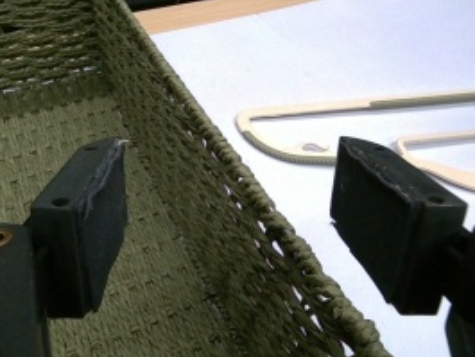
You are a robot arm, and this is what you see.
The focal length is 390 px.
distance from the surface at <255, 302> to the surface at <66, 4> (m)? around 0.292 m
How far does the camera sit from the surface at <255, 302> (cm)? around 18.6 cm
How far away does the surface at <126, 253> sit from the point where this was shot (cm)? around 25.6 cm
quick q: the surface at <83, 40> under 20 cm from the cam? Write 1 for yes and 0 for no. 0
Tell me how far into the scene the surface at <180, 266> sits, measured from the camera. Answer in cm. around 25.6 cm
